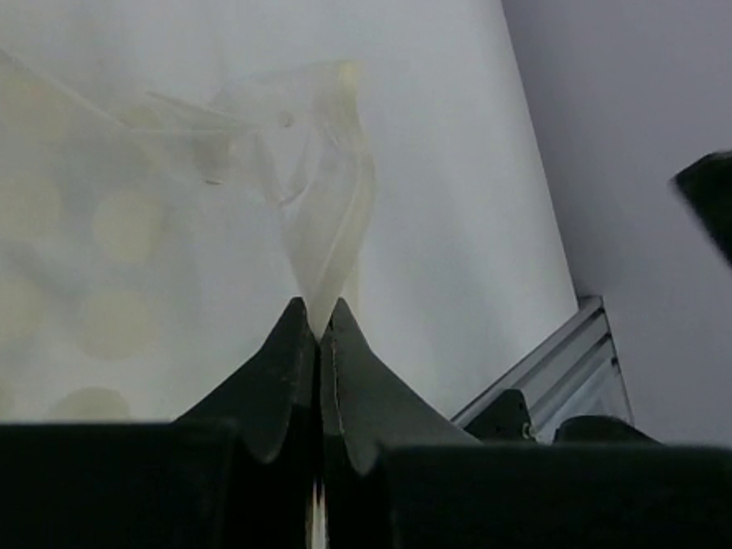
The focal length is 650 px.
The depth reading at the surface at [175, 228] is three hundred twenty-four millimetres.
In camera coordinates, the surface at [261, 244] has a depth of three hundred sixty-five millimetres.
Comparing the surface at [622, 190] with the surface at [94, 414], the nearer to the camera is the surface at [94, 414].
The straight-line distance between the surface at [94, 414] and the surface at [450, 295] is three hundred five millimetres.
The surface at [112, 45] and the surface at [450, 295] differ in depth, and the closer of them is the surface at [112, 45].
